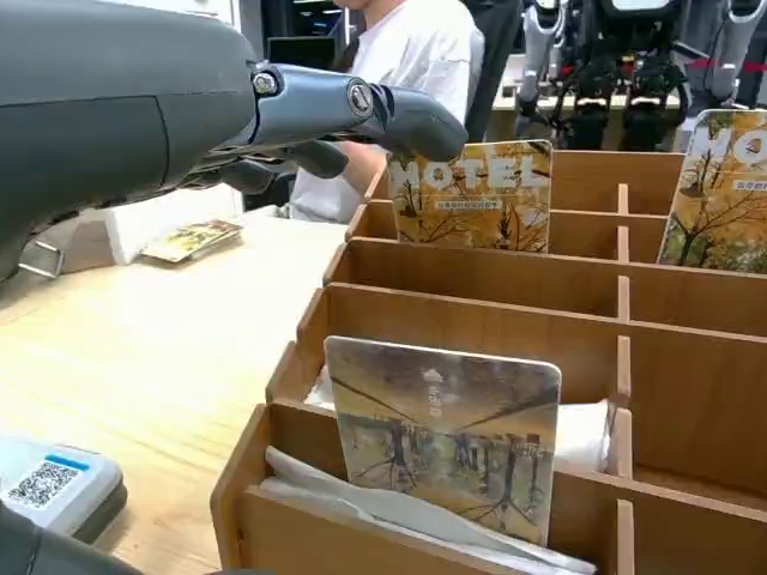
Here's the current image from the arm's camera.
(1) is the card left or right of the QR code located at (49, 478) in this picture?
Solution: Right
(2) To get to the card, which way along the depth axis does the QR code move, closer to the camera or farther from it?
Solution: Closer
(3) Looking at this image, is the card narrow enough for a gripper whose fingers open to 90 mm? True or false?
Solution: True
